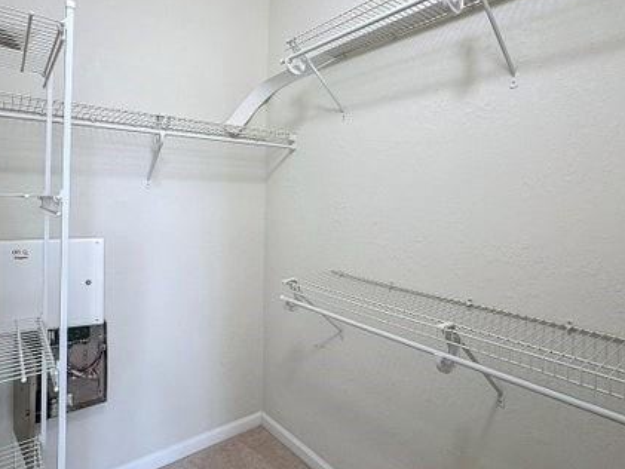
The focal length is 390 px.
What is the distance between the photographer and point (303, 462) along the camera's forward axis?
217 cm

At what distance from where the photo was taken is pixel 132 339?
6.51 feet

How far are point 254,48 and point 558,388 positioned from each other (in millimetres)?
2167

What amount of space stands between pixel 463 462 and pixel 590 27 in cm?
146

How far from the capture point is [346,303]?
1.87m

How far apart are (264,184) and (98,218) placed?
91cm

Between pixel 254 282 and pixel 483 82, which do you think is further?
pixel 254 282

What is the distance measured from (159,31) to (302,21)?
738 mm

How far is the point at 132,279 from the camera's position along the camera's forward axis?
1952mm

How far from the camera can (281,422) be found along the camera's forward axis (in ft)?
7.69

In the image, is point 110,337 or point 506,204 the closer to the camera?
point 506,204

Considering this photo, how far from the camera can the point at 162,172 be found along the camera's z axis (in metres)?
1.98

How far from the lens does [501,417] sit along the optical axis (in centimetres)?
134

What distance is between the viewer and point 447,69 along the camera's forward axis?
1.37m

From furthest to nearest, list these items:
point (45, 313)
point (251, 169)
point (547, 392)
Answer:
point (251, 169)
point (45, 313)
point (547, 392)

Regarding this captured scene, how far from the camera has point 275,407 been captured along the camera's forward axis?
2386 mm

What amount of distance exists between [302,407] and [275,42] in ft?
6.78

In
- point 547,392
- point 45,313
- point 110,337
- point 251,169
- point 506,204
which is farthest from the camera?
point 251,169

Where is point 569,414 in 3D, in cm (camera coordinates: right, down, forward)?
(74, 51, 117)

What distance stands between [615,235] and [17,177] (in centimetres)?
213

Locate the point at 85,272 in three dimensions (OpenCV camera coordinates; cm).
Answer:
(-97, 15, 170)

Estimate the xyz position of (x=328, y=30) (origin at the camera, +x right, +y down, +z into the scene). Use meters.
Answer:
(0.08, -0.95, 1.70)

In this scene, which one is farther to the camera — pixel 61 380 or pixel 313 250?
pixel 313 250
